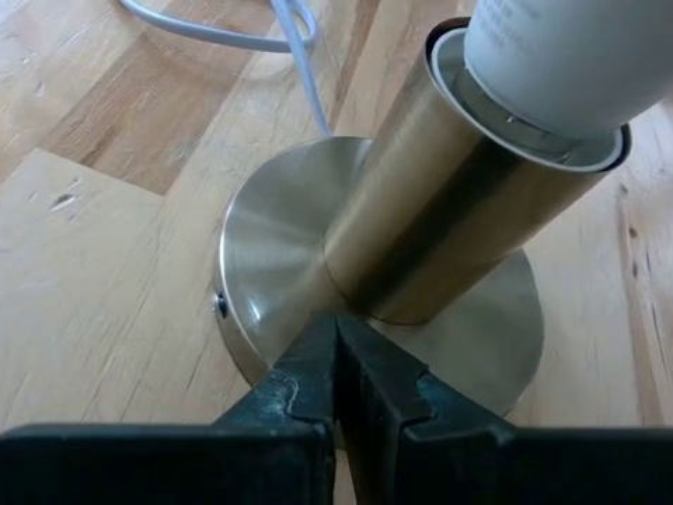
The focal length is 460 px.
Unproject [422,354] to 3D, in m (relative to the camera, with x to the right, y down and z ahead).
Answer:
(0.022, 0.027, 0.121)

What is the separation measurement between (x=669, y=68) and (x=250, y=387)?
4.18 inches

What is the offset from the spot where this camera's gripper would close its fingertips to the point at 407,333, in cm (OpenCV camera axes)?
(1.8, 0.2, 1.3)

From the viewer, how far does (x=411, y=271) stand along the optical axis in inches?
4.20

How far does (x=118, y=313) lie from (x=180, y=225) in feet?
0.110

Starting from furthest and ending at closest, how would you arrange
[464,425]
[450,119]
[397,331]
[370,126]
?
[370,126]
[397,331]
[450,119]
[464,425]

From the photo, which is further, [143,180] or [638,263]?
[638,263]

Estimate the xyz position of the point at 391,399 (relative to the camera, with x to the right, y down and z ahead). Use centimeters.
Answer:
(0.8, 2.1, 6.6)

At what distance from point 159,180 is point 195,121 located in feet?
0.102

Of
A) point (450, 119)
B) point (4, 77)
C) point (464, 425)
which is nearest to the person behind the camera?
point (464, 425)

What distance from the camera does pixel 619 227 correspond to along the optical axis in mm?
205

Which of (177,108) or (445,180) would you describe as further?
(177,108)

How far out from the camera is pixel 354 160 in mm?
148

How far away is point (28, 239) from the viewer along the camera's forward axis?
119 mm

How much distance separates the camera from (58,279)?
11.6cm

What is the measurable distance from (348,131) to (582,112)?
0.377 feet

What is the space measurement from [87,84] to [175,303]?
9.2cm

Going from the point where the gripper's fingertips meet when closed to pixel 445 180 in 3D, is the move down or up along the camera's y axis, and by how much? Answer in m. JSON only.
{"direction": "up", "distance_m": 0.034}

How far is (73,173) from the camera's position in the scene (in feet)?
0.442

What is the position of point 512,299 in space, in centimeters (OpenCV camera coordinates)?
(5.3, 1.4, 14.3)

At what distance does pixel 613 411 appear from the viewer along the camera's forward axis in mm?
152

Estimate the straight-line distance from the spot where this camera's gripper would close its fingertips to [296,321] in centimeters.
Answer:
1.3

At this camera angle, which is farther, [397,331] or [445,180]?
[397,331]

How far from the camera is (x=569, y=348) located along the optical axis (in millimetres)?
160

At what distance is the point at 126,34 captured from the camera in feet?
0.574

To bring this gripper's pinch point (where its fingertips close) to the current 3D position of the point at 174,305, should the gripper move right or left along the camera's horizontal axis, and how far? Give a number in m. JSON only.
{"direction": "left", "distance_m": 0.045}

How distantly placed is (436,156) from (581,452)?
6.0 cm
